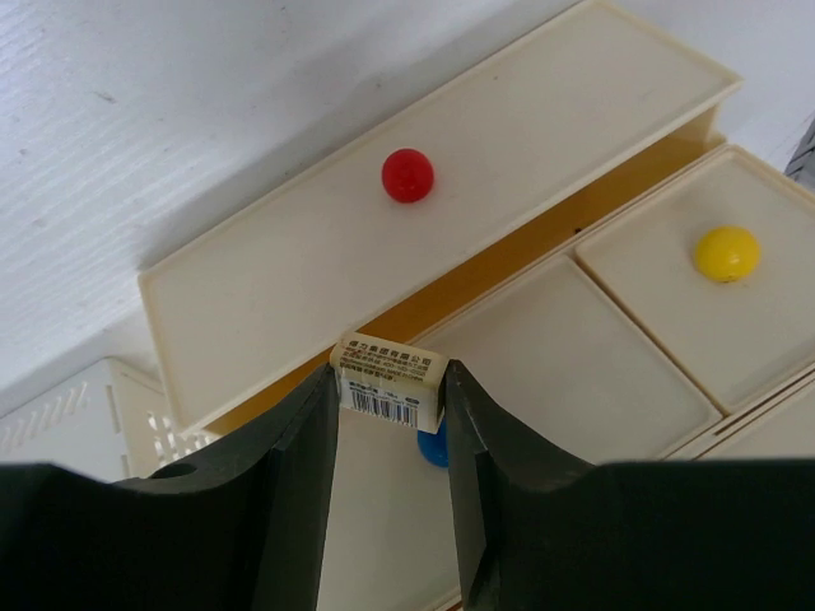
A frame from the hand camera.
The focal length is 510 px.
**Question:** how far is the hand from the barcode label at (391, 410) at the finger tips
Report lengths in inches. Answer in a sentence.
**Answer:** The gap between the jaw tips and the barcode label at (391, 410) is about 0.5 inches.

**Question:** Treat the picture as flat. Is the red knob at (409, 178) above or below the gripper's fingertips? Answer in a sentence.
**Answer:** In the picture, the red knob at (409, 178) is above the gripper's fingertips.

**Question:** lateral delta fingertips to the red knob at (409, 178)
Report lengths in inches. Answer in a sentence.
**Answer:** The arm's lateral step to align the jaws with the red knob at (409, 178) is 0.2 inches to the right.

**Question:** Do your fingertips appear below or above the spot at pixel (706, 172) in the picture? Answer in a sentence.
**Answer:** In the picture, the fingertips are below the spot at pixel (706, 172).

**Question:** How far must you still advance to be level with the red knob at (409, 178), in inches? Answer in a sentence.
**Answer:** Along the gripper's pointing direction, the red knob at (409, 178) lies ahead of the fingertips by 2.7 inches.

